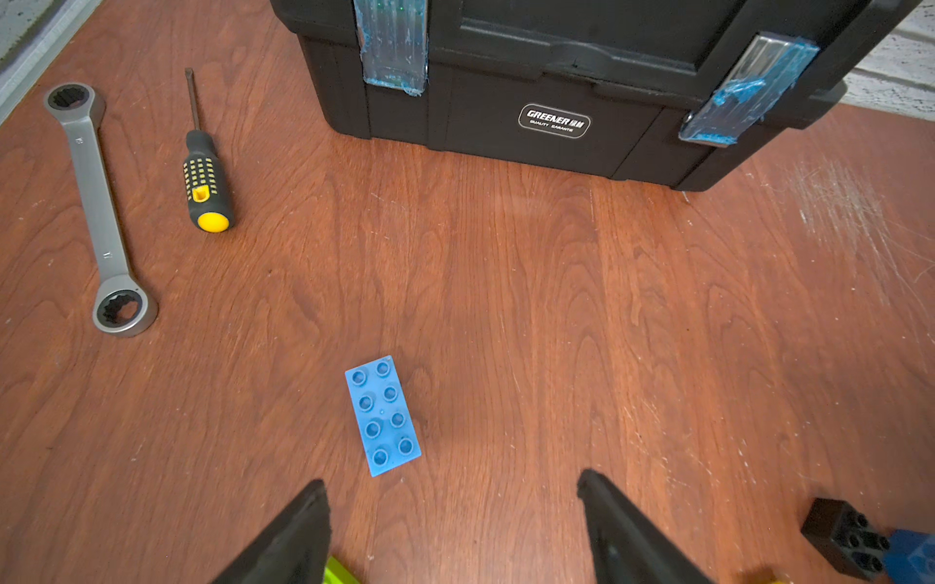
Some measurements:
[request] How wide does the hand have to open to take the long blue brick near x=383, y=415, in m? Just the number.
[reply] 0.031
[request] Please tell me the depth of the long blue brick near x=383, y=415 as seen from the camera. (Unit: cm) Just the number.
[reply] 20.5
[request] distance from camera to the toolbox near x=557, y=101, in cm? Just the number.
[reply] 24.8
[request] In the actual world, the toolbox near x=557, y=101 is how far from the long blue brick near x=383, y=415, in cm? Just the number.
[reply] 24.4
